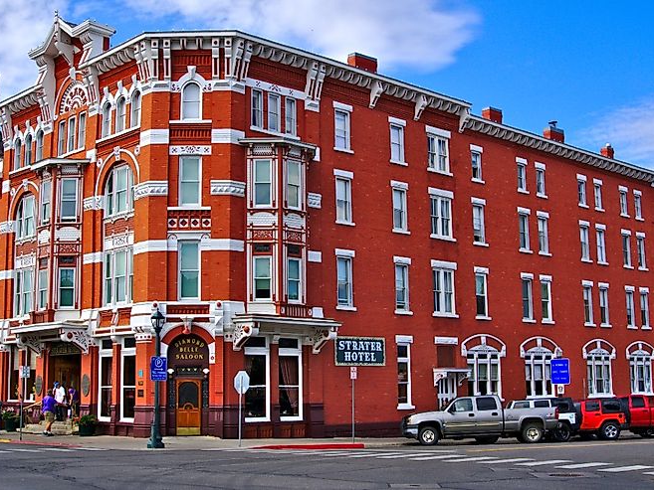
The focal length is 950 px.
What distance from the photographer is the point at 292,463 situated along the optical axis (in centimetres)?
2425

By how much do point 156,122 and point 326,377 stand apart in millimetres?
12454

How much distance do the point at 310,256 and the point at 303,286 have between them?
1.60 meters

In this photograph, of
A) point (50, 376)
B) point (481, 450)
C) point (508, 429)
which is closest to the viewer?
point (481, 450)

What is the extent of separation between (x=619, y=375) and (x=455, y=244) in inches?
610

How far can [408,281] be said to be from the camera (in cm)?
4393

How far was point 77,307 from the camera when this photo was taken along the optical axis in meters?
40.8

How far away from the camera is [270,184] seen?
1506 inches

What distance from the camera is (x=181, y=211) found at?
37.5m

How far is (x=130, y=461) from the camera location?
24.7 m

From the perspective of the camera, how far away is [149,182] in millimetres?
37546

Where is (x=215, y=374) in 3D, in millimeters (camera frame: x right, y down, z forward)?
(-4272, 4960, 36384)

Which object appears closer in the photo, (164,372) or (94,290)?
(164,372)

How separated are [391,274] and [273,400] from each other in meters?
9.01

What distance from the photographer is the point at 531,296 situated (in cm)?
5020

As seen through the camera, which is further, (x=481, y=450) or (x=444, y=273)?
(x=444, y=273)

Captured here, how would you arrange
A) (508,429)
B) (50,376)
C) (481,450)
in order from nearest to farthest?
(481,450) < (508,429) < (50,376)

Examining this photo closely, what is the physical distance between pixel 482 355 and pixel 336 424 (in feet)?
34.7

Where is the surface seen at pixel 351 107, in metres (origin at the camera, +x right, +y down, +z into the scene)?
(1.12, -6.18, 42.69)

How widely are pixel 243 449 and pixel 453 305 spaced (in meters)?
17.4

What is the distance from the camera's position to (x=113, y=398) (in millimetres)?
38393

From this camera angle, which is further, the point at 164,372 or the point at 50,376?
the point at 50,376

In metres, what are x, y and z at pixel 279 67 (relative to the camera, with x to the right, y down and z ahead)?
(-2.00, -7.45, 39.69)
